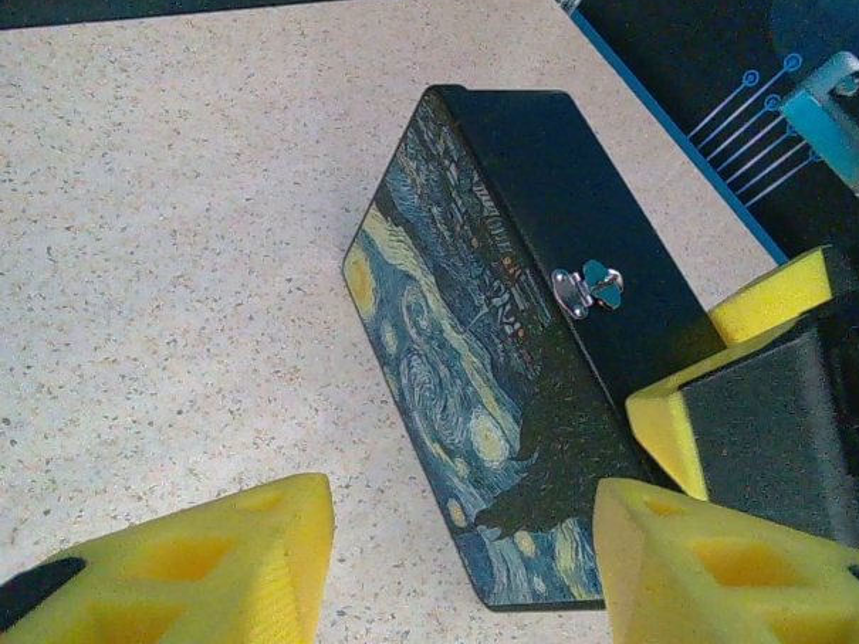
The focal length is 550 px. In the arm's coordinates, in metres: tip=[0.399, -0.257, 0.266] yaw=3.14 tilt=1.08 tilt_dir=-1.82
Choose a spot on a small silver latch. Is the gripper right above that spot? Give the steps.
Small silver latch: pixel (578, 292)
Where the gripper would land: (270, 594)
Error right in the image ~ 0.084 m
Error up in the image ~ 0.106 m
Image right, in the arm's axes = (cos(yaw), sin(yaw)) = (cos(3.14), sin(3.14)) = (-1.000, 0.002)
Image up, in the arm's axes = (-sin(yaw), cos(yaw)) = (-0.002, -1.000)
Move = error right * image right + error up * image up = 0.084 * (-1.000, 0.002) + 0.106 * (-0.002, -1.000) = (-0.084, -0.106) m
Target = tip + move = (0.399, -0.257) + (-0.084, -0.106) = (0.315, -0.363) m
Distance to move = sqrt((-0.084)**2 + (-0.106)**2) = 0.135 m
Lined up (within 0.02 m)? 0.135 >= 0.02, so no
